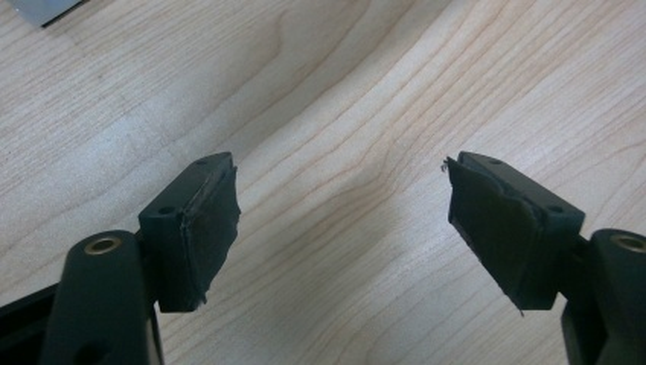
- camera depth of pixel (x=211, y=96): 12.6 cm
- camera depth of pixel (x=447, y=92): 13.4 cm
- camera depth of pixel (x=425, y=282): 12.7 cm
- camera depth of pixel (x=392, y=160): 13.0 cm
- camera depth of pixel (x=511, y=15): 13.9 cm
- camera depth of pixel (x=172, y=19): 12.8 cm
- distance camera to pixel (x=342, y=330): 12.3 cm
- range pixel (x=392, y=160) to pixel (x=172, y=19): 10.2 cm
